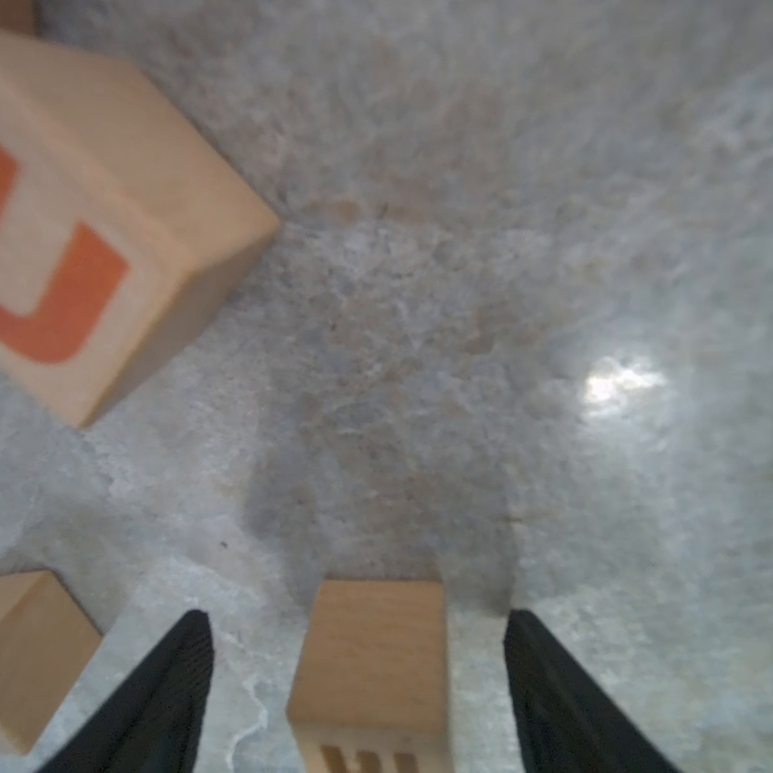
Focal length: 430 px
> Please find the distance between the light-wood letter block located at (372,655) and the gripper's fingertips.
0.8 centimetres.
